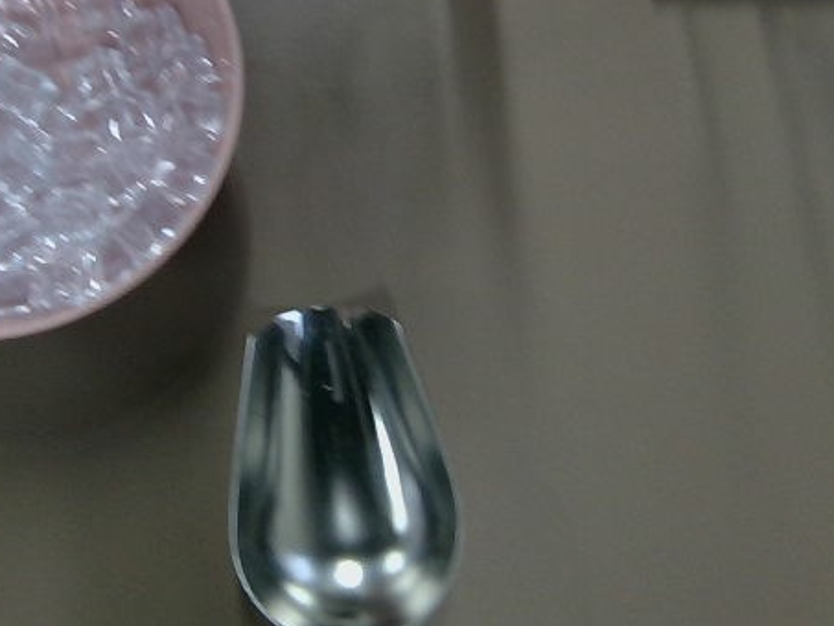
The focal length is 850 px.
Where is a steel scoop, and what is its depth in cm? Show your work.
Pixel: (341, 494)
Edges: (232, 482), (450, 482)
Apparent size = 450 - 232 = 218 px
Real size ≈ 10.0 cm
Depth = focal length × real size / apparent size = 850 × 10.0 / 218 = 39.0 cm
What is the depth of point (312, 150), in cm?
43.7
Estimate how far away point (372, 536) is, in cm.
36.8
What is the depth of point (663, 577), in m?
0.396
